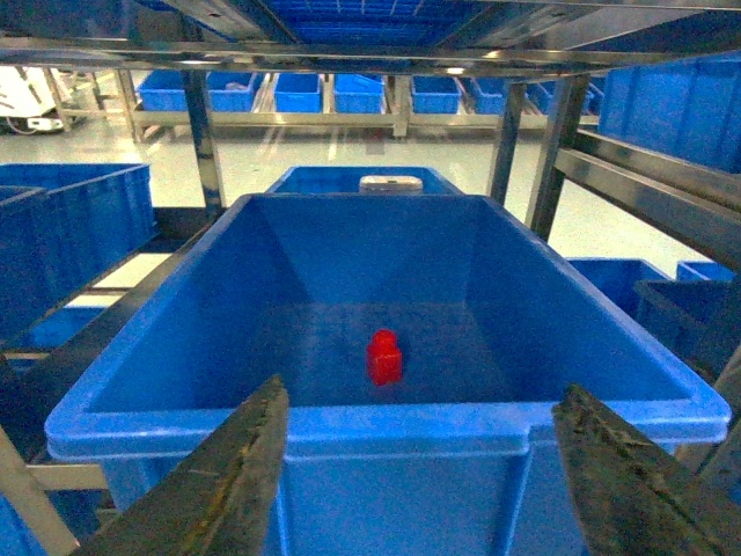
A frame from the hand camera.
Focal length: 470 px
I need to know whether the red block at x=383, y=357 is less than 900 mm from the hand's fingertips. yep
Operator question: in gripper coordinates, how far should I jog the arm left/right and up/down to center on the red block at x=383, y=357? left: 8 mm, then down: 256 mm
